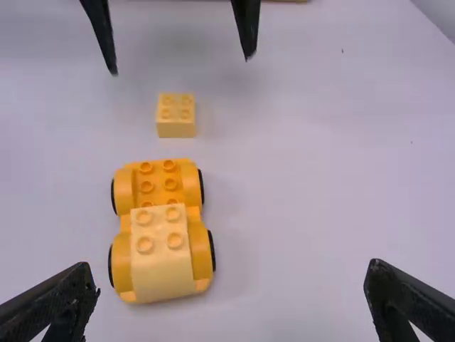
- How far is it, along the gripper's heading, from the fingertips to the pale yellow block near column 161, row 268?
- Approximately 4.0 cm.
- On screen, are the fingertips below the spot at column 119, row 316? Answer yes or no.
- No.
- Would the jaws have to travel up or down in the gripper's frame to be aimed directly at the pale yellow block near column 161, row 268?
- It's down in the gripper's frame.
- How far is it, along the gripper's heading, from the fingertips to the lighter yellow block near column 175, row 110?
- Approximately 16.8 cm.
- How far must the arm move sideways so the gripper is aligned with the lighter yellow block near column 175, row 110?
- About 4.6 cm to the left.
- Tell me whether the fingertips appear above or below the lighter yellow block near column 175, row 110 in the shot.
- The fingertips appear below the lighter yellow block near column 175, row 110 in the shot.
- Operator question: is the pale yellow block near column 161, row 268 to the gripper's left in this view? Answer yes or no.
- yes
